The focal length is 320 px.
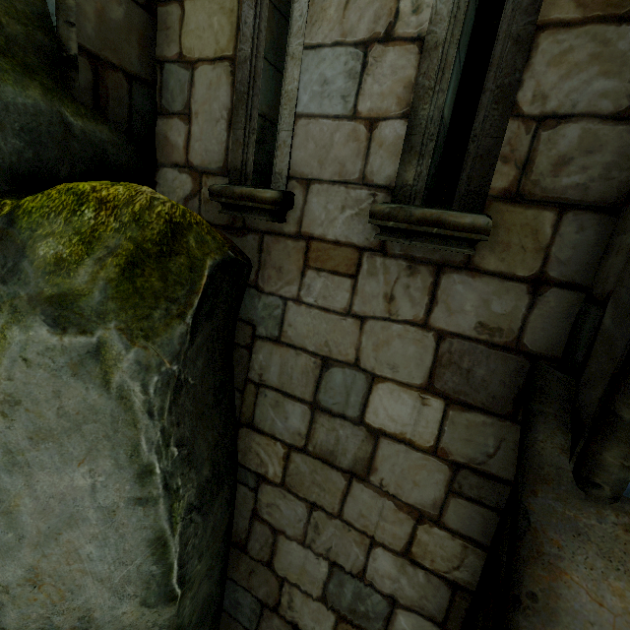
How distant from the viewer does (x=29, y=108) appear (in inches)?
55.9

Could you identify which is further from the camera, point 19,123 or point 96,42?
point 96,42

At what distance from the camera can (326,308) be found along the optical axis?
67.0 inches

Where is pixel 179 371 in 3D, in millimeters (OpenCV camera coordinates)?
(-598, 250, 1392)

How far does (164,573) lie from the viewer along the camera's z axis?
4.79 ft

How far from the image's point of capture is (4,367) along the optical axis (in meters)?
1.15

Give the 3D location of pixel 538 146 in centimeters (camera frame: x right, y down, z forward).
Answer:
(86, -65, 121)

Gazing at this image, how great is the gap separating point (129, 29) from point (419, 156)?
176 centimetres

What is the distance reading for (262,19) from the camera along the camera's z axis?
1620 millimetres

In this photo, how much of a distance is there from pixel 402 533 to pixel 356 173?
6.06 feet

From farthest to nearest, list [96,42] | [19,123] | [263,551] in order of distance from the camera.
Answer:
[263,551]
[96,42]
[19,123]

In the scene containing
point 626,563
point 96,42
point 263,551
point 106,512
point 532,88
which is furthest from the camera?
point 263,551

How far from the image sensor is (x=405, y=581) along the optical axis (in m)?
1.67

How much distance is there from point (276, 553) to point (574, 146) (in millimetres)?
2620

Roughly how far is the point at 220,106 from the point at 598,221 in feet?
6.22

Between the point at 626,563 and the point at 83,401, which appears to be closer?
the point at 626,563

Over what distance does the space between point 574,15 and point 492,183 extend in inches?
22.5

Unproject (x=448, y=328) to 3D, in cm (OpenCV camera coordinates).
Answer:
(61, 6, 145)

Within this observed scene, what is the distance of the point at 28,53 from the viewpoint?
149cm

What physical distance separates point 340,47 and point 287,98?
32 centimetres

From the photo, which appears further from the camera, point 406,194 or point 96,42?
point 96,42

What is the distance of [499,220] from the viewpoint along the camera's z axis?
1.30m

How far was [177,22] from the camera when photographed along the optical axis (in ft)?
5.92
